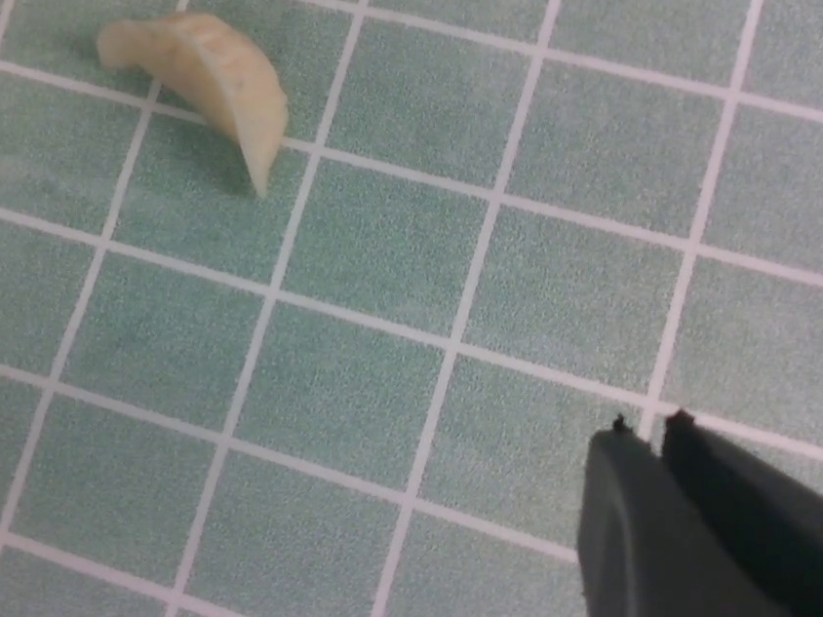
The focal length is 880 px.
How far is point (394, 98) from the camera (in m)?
0.24
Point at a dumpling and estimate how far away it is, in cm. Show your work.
Location: (207, 62)
Edges: (138, 20), (281, 140)
Apparent size = √((281 - 138)² + (140 - 20)²) = 187 px
Real size ≈ 4.7 cm
Distance = focal length · real size / apparent size = 880 · 4.7 / 187 = 22.1 cm
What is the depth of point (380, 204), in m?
0.23
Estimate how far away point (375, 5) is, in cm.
24.0
